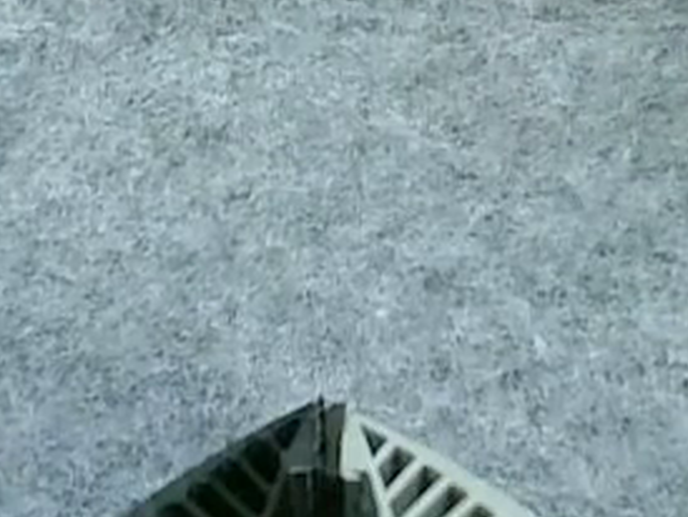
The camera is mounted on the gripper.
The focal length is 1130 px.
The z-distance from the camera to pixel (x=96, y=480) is 0.162 metres.
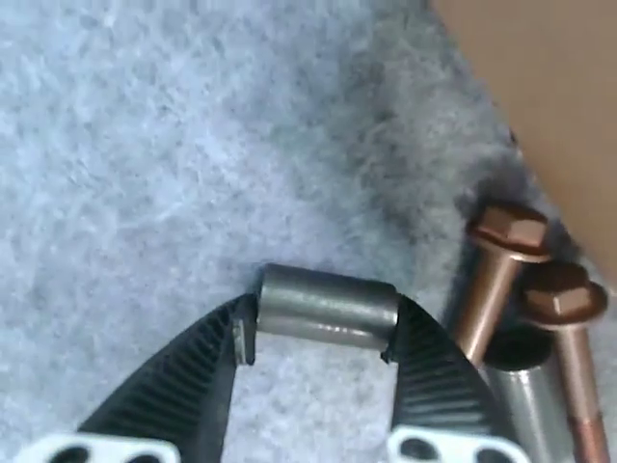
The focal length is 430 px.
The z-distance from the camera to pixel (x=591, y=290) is 0.114 metres.
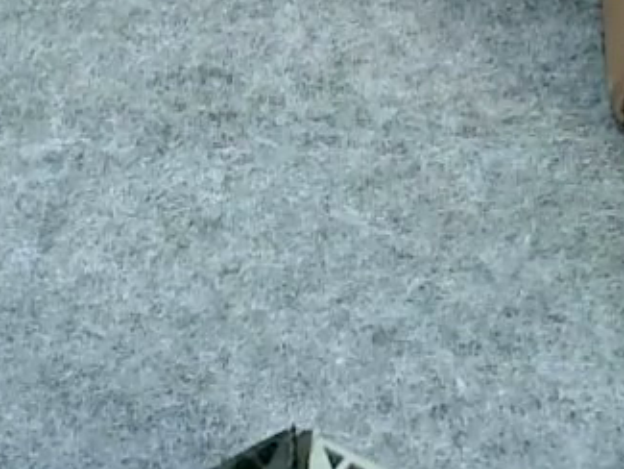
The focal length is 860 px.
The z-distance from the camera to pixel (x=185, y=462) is 0.158 metres.
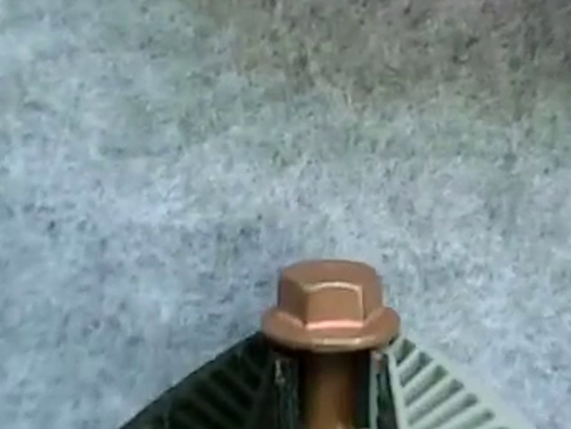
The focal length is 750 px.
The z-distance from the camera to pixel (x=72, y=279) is 0.120 metres.
